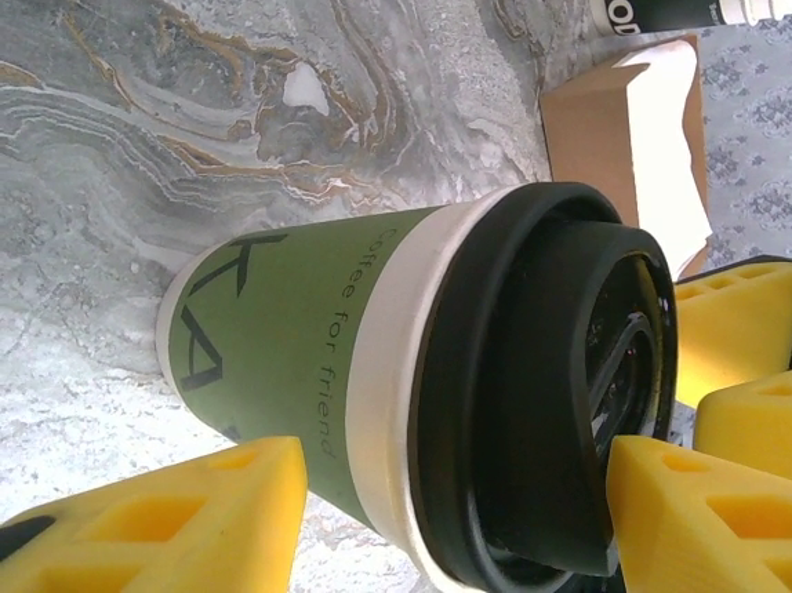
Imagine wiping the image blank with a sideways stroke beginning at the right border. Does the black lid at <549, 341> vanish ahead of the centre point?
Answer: yes
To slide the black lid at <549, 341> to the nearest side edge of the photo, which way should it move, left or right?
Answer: right
